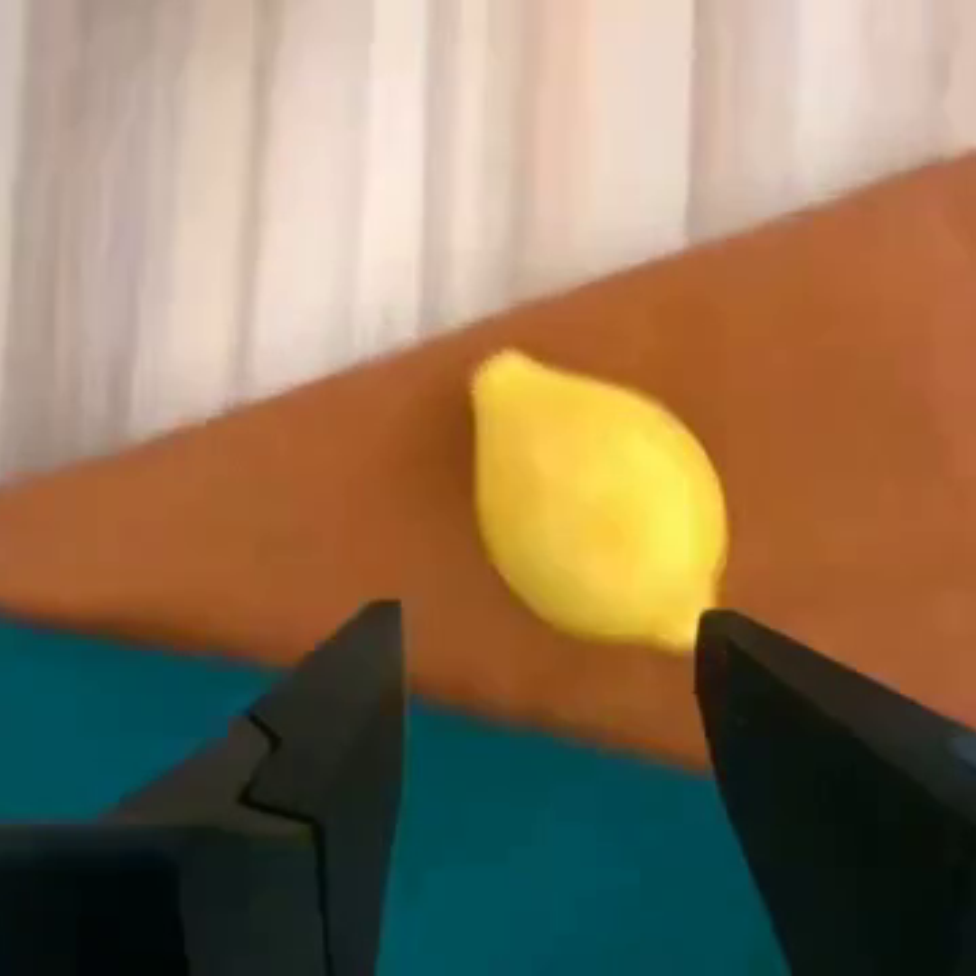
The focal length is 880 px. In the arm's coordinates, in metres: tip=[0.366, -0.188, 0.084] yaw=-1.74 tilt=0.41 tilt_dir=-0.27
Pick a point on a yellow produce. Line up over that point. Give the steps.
Yellow produce: pixel (603, 502)
Spot straight below the gripper: (494, 604)
Gap right in the image: about 0.017 m
Gap up in the image: about 0.020 m
Image right, in the arm's axes = (cos(yaw), sin(yaw)) = (cos(-1.74), sin(-1.74)) = (-0.168, -0.986)
Image up, in the arm's axes = (-sin(yaw), cos(yaw)) = (0.986, -0.168)
Move = gap right * image right + gap up * image up = 0.017 * (-0.168, -0.986) + 0.020 * (0.986, -0.168) = (0.017, -0.020) m
Target = tip + move = (0.366, -0.188) + (0.017, -0.020) = (0.383, -0.208) m
Length of the move = sqrt(0.017^2 + (-0.020)^2) = 0.026 m
Already lined up (within 0.02 m)? 0.026 >= 0.02, so no
